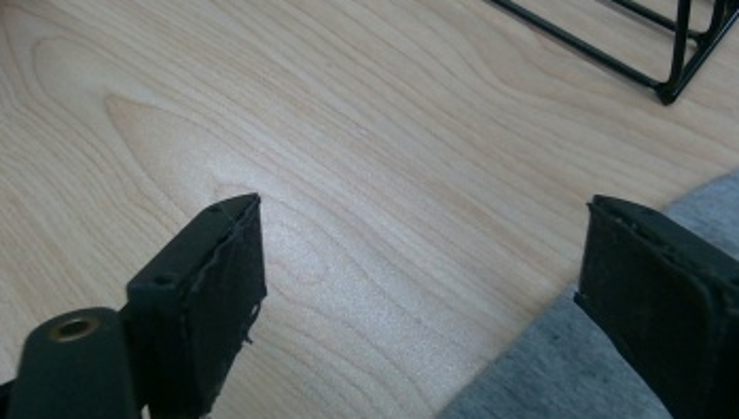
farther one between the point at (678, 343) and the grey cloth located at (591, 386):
the grey cloth located at (591, 386)
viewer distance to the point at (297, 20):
6.9 inches
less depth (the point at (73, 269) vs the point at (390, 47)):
the point at (73, 269)
